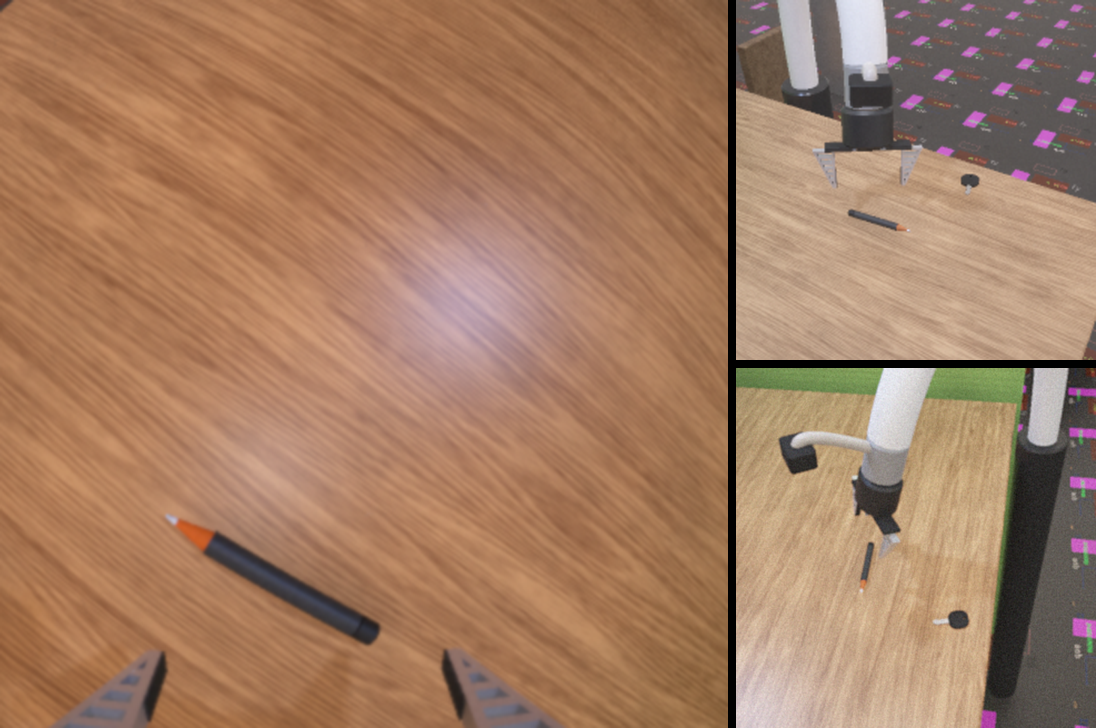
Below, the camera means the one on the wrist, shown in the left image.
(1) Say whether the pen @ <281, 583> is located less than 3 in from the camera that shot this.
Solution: no
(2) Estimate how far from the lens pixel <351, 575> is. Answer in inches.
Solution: Estimated at 8.0 in.
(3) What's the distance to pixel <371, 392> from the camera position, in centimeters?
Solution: Roughly 21.5 cm from the viewpoint.
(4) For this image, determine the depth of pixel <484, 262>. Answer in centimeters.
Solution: Roughly 23.1 cm from the viewpoint.
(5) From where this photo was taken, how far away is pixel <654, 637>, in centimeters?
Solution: That's 22.3 cm.
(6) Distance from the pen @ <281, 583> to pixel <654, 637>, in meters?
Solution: I'd say 0.182 m.
